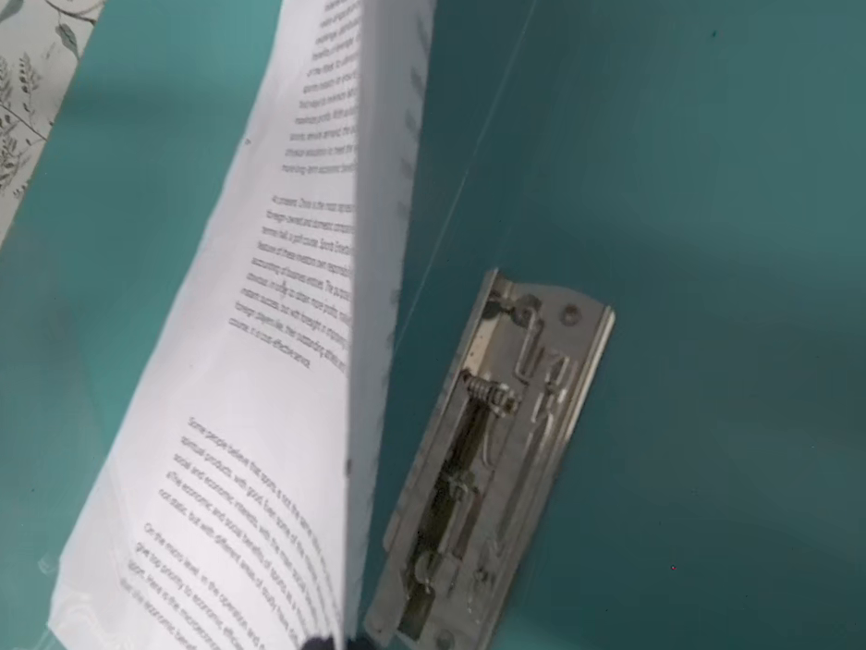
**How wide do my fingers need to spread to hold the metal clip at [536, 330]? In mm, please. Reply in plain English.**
Around 35 millimetres across.

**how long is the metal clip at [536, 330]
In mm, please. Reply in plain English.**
I'd say 99 millimetres.

